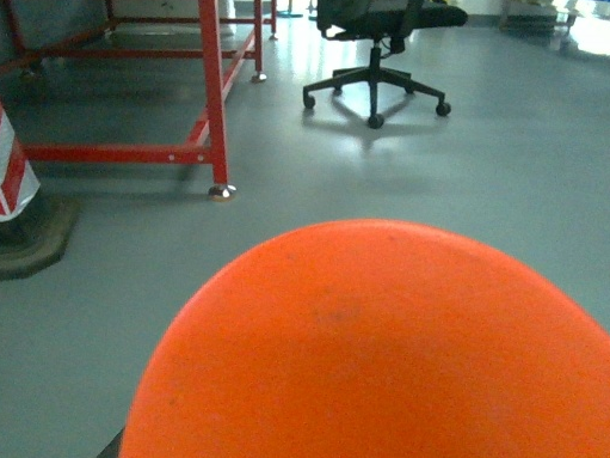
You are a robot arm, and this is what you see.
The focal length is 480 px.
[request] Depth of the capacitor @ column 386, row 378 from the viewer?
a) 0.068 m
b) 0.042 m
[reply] a
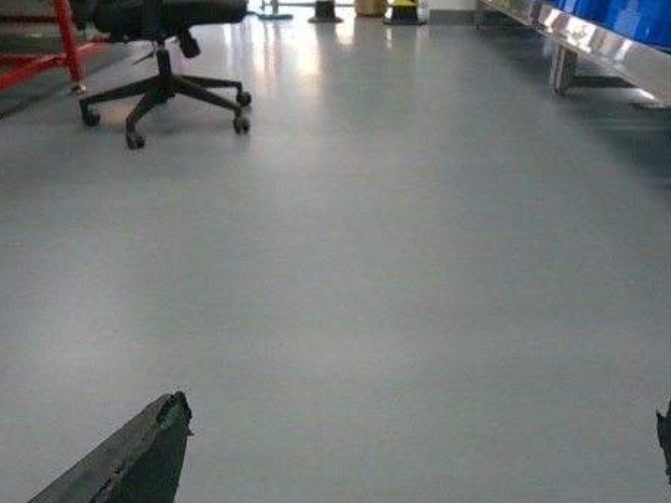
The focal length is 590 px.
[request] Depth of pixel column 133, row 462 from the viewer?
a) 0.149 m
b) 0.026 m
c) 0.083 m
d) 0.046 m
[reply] c
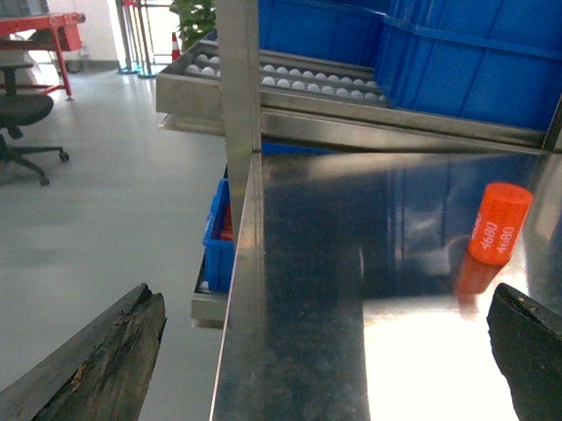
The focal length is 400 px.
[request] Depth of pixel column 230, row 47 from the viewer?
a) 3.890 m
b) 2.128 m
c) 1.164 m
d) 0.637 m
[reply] d
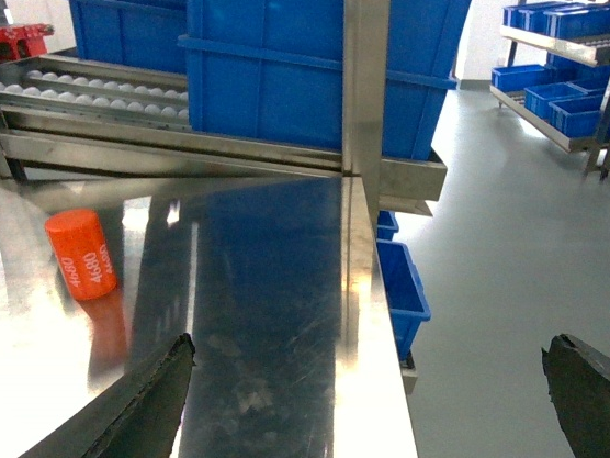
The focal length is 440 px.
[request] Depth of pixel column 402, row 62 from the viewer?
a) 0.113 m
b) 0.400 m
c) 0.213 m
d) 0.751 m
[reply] d
